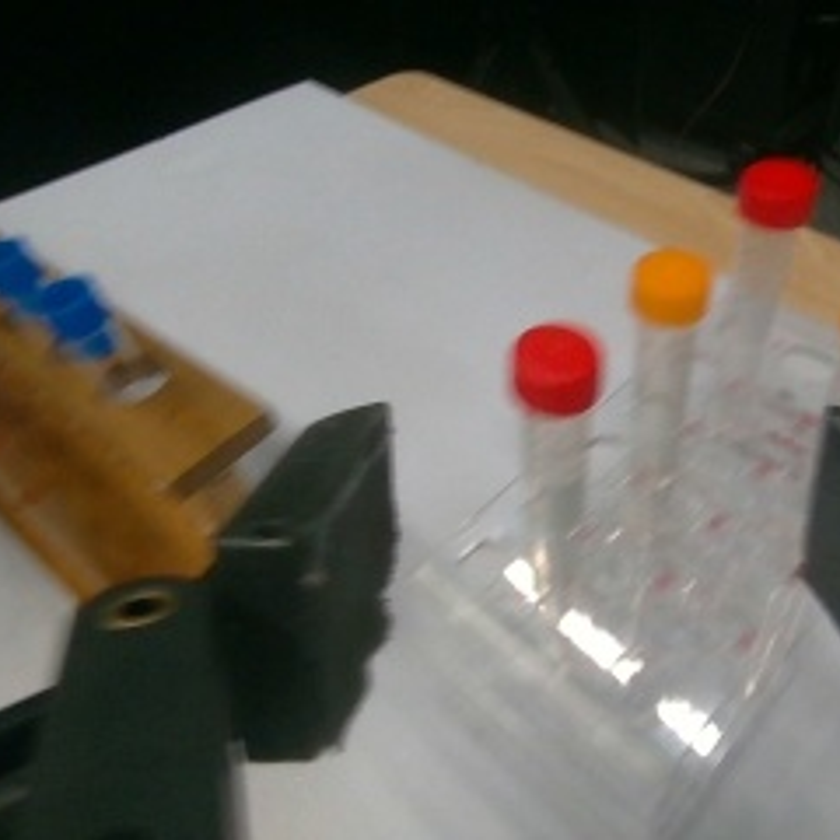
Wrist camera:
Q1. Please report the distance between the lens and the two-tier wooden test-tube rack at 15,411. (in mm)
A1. The camera is 324 millimeters from the two-tier wooden test-tube rack at 15,411.

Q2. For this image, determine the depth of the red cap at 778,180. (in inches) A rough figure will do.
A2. Depth: 8 inches.

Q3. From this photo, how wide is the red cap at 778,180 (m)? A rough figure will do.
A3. Best guess: 0.02 meters.

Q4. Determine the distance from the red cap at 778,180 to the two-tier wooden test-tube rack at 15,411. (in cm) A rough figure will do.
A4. Around 32 centimeters, point to point.

